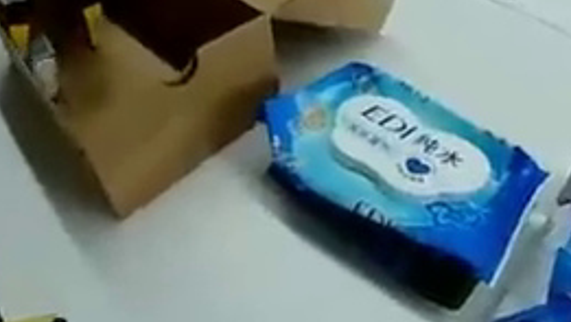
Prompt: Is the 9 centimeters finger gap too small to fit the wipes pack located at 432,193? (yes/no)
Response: yes

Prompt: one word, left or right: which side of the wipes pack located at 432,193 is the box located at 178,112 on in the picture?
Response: left

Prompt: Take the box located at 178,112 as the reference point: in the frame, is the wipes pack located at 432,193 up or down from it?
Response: down

